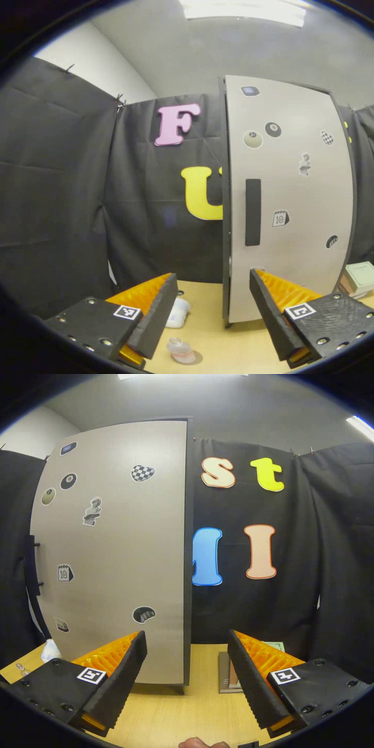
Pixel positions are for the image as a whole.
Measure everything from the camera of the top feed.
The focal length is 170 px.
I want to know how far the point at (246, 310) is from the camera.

About 341 millimeters.

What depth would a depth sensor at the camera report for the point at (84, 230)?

About 777 millimeters.

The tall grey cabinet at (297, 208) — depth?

About 332 millimeters.

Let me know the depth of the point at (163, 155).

About 965 millimeters.

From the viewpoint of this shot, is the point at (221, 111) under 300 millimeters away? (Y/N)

N.

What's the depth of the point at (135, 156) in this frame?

About 1003 millimeters.

